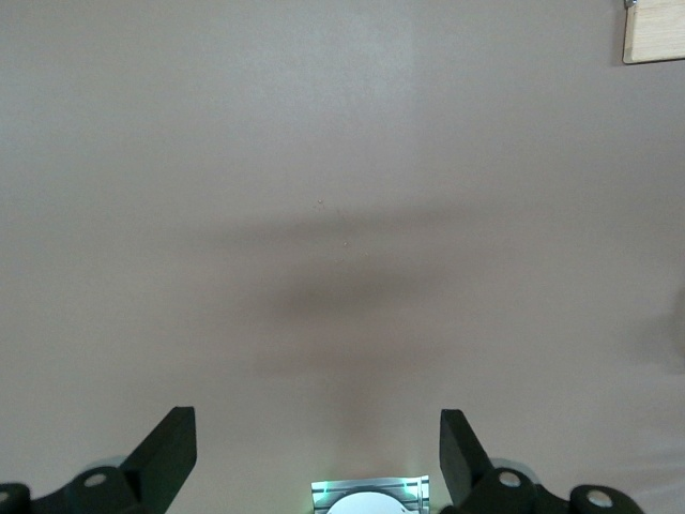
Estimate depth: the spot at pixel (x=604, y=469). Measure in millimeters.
696 millimeters
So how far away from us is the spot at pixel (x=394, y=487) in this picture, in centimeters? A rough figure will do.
70 centimeters
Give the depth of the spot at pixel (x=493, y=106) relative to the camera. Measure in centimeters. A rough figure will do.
51 centimeters
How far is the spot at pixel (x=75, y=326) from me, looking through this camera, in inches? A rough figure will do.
24 inches
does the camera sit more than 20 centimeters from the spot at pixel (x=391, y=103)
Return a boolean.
true
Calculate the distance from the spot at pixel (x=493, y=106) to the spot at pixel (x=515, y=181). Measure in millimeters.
100 millimeters
